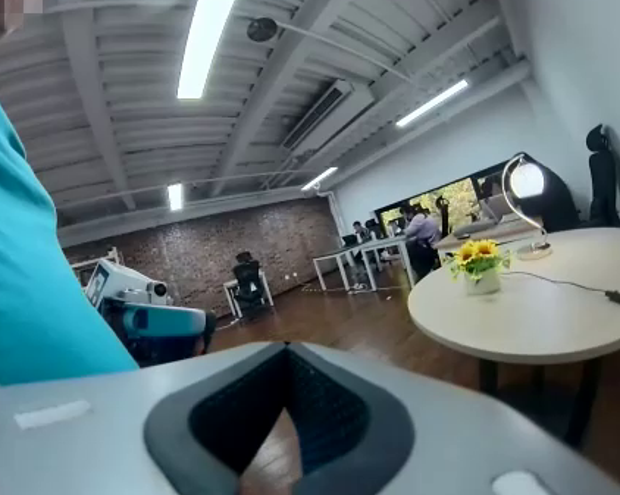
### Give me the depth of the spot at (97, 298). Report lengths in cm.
26.0

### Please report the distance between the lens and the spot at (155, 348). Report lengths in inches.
10.1

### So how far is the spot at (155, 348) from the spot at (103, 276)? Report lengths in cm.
15.1

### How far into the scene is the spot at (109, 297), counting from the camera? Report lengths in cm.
26.0

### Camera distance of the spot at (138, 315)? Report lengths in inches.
9.4

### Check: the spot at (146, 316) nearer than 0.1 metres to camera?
no

